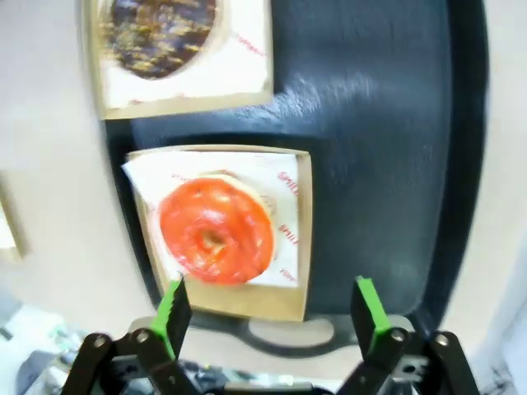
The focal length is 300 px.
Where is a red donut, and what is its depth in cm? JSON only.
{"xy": [216, 231], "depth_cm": 21.6}
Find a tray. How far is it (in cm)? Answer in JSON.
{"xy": [370, 123], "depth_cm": 19.6}
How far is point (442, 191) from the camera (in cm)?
20.3
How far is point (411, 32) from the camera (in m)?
0.162
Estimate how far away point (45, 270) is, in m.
0.373
